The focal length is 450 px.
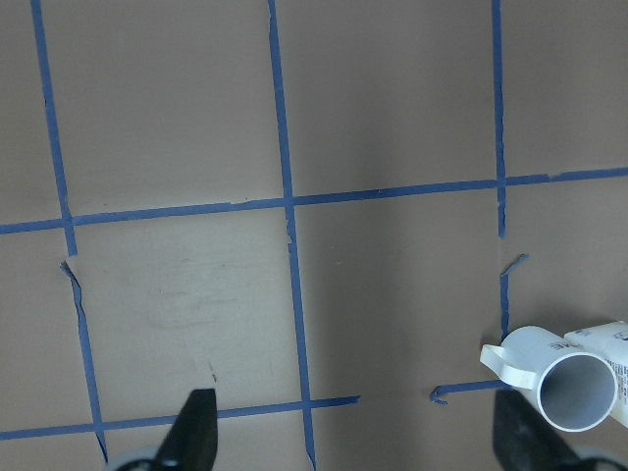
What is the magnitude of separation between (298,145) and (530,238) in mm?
285

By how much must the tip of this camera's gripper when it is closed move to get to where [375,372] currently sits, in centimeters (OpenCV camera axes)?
(5.5, 10.3, 37.1)

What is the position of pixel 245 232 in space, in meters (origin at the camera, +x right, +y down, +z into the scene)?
(-0.080, -0.003, 0.502)

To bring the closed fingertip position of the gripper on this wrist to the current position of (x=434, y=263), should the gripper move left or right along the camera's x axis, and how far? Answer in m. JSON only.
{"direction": "right", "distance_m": 0.121}

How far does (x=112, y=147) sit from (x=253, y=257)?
0.190 meters

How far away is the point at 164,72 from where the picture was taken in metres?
0.476

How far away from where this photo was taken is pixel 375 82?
489mm

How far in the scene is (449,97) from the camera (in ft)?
1.626

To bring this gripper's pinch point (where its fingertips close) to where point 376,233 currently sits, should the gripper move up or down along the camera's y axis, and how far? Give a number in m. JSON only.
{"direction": "up", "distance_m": 0.060}

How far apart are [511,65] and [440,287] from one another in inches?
10.12

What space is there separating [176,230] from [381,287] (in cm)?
23.8

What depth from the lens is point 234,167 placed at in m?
0.492

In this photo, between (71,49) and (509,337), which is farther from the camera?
(509,337)

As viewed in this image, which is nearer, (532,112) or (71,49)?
(71,49)

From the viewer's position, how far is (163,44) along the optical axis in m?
0.472

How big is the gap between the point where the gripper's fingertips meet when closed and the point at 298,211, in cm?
35.4

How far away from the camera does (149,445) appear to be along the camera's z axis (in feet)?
1.730

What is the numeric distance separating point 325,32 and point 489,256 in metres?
0.307

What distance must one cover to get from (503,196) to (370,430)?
12.36 inches

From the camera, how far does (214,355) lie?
1.699 feet

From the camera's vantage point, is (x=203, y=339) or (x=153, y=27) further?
(x=203, y=339)

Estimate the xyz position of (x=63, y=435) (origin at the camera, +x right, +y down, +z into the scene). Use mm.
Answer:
(-293, 231, 520)

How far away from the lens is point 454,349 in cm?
53.3

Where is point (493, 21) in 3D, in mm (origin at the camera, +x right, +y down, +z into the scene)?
(188, -230, 488)

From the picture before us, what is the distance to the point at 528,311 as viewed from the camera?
0.533 m
